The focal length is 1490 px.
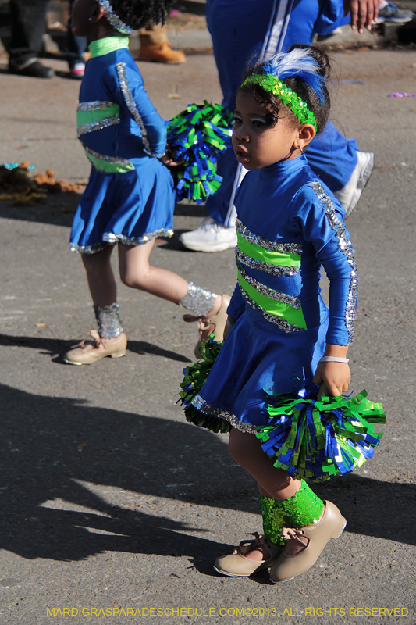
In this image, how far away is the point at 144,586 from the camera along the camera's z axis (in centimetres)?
469

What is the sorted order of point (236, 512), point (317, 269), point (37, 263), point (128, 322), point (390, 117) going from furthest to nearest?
point (390, 117), point (37, 263), point (128, 322), point (236, 512), point (317, 269)

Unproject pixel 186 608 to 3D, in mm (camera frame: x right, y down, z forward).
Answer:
(-64, 898, 4523)

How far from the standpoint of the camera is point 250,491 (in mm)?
5566

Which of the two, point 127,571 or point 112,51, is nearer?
point 127,571

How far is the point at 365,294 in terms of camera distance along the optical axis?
338 inches

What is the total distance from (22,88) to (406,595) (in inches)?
544

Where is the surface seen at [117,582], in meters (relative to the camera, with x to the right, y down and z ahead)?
(-0.29, 0.86, 4.73)

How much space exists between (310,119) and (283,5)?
4.26 metres

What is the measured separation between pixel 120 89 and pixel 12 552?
2.41 m

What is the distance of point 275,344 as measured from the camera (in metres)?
4.38

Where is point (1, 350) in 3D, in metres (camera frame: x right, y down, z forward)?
(-1.07, 0.20, 7.71)

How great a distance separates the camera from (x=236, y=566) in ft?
15.4

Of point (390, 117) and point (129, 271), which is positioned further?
point (390, 117)

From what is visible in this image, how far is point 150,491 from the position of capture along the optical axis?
562 centimetres

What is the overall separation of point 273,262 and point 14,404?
2.71 metres

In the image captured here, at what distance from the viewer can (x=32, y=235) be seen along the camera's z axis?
10.5 metres

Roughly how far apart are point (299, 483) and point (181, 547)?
0.71 m

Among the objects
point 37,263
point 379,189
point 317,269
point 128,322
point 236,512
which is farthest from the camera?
point 379,189

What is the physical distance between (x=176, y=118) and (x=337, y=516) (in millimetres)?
3376

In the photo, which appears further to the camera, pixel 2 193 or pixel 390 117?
pixel 390 117

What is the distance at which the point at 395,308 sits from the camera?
8258 millimetres

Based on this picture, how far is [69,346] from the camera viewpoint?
7746 millimetres
